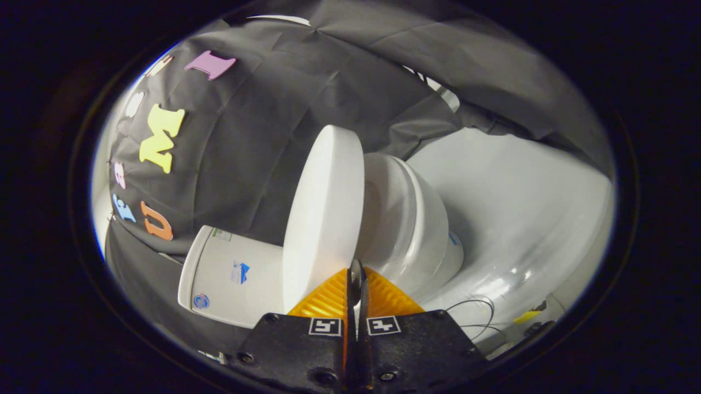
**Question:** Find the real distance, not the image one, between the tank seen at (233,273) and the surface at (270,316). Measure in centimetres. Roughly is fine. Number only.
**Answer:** 47

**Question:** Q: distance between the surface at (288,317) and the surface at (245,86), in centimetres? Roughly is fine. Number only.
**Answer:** 96

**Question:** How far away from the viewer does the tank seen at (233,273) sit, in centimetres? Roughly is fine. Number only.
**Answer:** 37

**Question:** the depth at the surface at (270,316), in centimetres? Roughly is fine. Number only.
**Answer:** 6

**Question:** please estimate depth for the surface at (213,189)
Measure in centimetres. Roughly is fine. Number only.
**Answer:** 75

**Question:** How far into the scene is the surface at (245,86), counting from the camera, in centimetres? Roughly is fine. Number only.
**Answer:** 52

